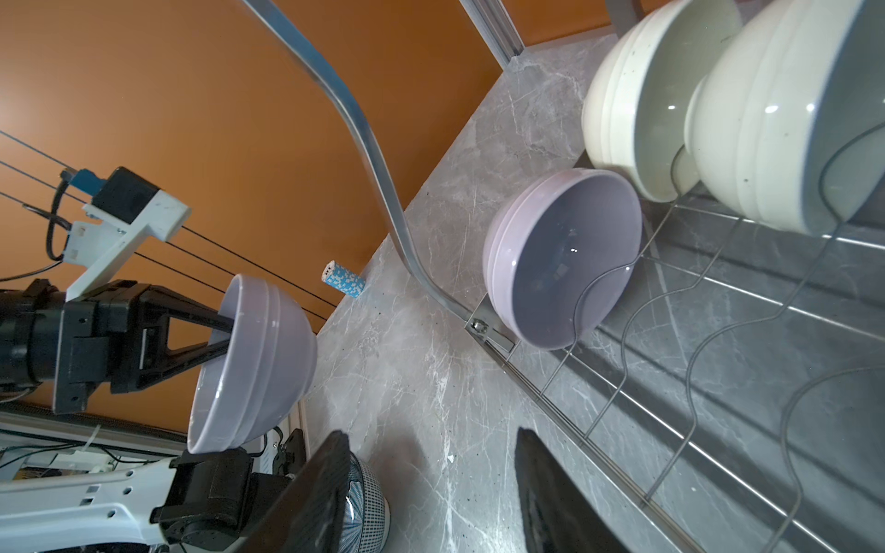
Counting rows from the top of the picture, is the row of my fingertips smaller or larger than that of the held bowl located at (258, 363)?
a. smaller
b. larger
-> b.
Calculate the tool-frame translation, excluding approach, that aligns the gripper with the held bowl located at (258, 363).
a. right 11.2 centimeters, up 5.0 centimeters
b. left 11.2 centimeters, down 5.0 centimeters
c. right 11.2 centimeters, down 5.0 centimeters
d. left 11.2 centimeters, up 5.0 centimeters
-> b.
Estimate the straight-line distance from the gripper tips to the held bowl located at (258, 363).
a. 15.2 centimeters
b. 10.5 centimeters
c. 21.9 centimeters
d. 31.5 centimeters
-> a.
